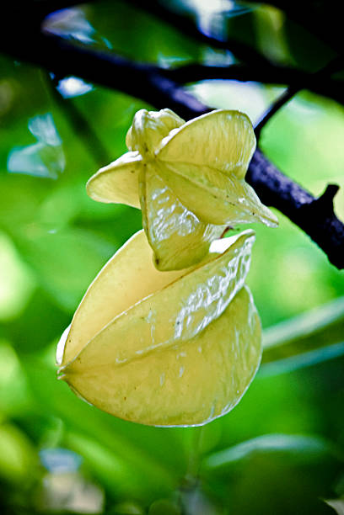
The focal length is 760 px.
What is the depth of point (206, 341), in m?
0.311
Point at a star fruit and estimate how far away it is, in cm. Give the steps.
Location: (164, 337)
Edges: (67, 382), (250, 296)
Size in the image = sqrt((250 - 67)^2 + (382 - 296)^2) = 202 px
Physical size ≈ 8.0 cm
Depth = focal length * physical size / size in the image = 760 * 8.0 / 202 = 30.1 cm
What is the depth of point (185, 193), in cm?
28.1
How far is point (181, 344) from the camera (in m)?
0.304
